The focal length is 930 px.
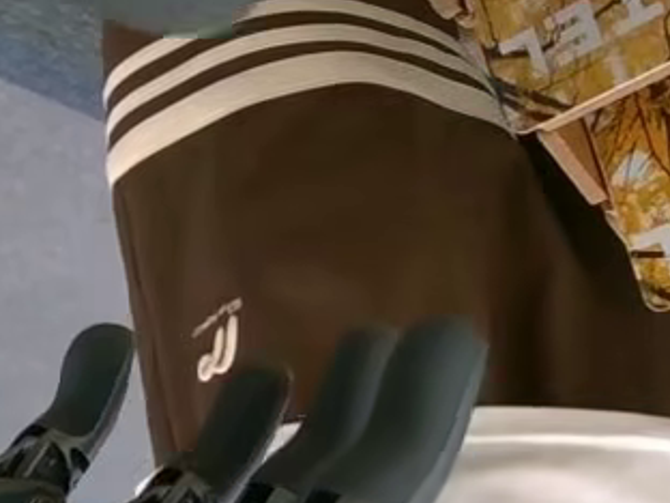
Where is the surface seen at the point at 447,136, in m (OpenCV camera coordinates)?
(0.043, -0.044, 0.371)

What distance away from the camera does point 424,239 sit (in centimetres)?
35.3

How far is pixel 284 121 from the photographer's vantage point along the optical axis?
36.8 centimetres

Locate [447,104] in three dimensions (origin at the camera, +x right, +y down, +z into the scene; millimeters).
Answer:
(44, -57, 375)

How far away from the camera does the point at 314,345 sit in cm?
33.3

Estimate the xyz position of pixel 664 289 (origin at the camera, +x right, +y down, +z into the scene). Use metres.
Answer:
(0.058, 0.007, 0.168)

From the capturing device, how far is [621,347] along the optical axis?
38.9 centimetres

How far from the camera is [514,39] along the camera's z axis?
0.15 m

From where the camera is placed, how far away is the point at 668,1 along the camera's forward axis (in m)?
0.13

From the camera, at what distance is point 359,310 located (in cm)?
33.8

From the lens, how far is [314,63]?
0.37 meters

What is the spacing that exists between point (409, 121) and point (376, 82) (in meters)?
0.02

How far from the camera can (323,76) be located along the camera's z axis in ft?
1.21
